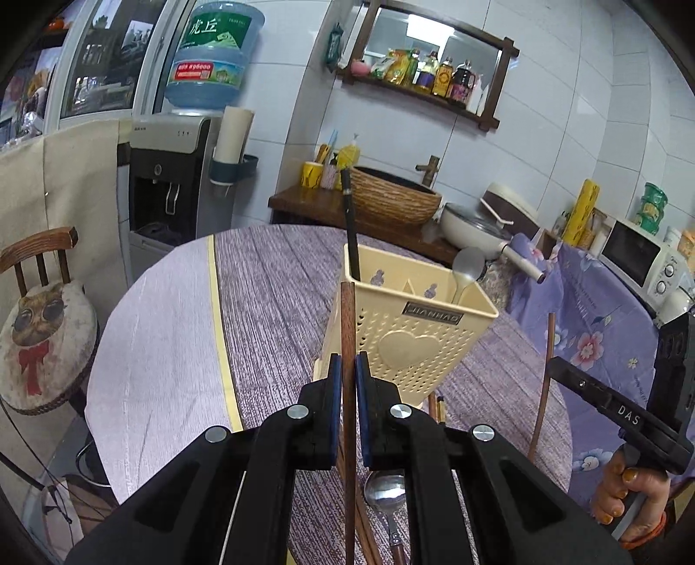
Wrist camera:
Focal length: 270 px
Along the optical axis, the point at x=470, y=360 is offset behind the point at x=326, y=438 by 31.7 centimetres.
From where the picture was taken, the metal spoon located at x=387, y=491 is about 17.8 centimetres away.
Comparing how far the woven basin located at x=393, y=196 and the point at x=474, y=442 are from the camera, the farther is the woven basin located at x=393, y=196.
In terms of distance to the camera, between the brown wooden chopstick located at x=348, y=322 and the cream perforated utensil holder located at x=413, y=330 the larger belongs to the cream perforated utensil holder.
The point at x=307, y=150 sits 102.0 centimetres from the camera.
